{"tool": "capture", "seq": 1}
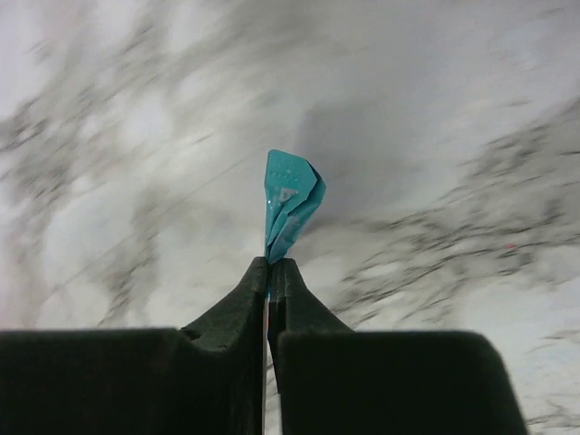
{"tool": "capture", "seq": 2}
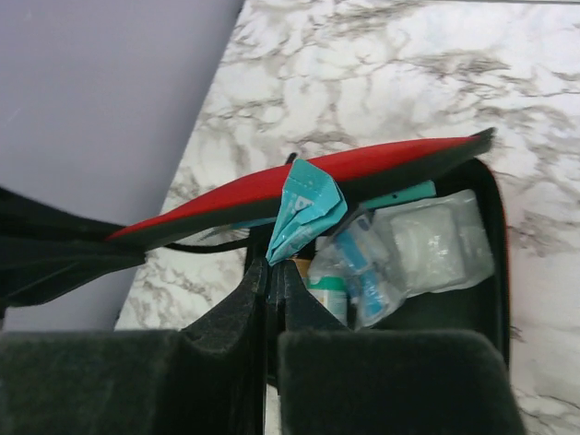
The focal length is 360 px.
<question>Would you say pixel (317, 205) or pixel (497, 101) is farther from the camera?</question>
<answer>Pixel (497, 101).</answer>
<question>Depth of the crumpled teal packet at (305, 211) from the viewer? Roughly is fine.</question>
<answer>About 12 cm.</answer>
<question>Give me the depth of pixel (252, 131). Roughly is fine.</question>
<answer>About 56 cm.</answer>
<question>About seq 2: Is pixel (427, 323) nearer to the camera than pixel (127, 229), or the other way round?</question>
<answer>Pixel (127, 229).</answer>
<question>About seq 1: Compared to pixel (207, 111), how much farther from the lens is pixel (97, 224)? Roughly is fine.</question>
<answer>About 4 cm.</answer>
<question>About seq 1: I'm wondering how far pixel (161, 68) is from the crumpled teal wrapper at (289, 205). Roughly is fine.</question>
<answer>About 7 cm.</answer>
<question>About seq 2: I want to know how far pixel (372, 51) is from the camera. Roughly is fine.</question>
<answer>About 47 cm.</answer>
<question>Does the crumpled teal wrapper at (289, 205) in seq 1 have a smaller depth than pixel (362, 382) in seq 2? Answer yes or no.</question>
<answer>No.</answer>
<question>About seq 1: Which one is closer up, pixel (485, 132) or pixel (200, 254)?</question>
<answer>Pixel (485, 132).</answer>
